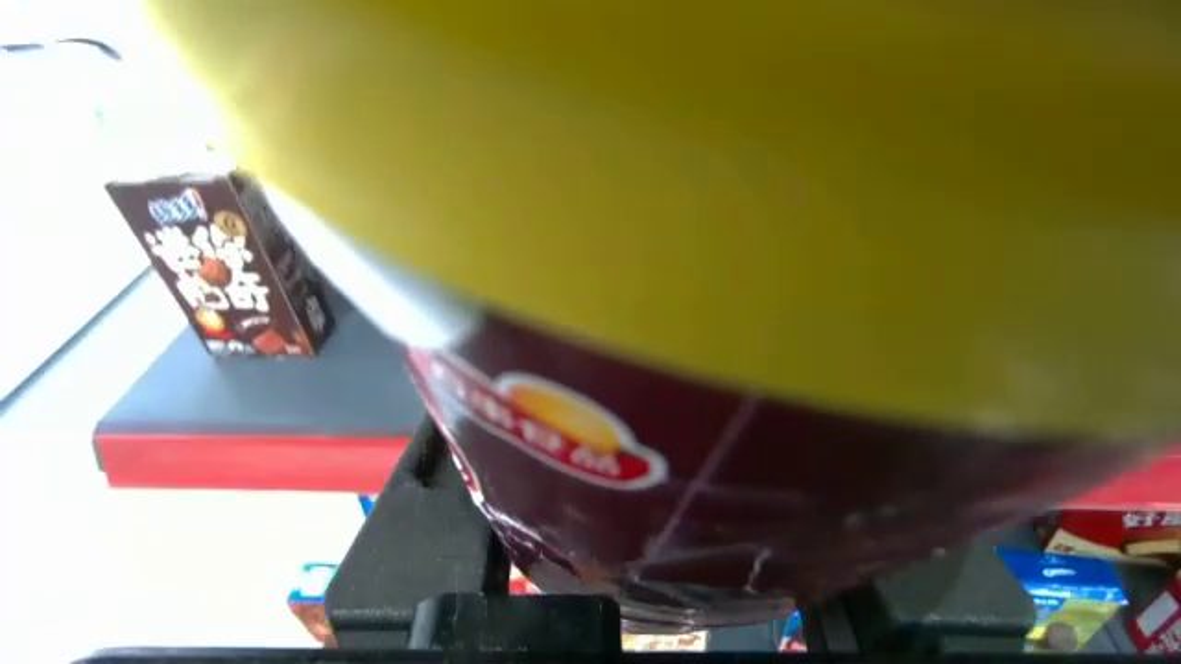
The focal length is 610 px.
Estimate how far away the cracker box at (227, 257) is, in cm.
41.4
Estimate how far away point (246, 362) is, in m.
0.457
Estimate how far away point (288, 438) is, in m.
0.399
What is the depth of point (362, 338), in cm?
46.7
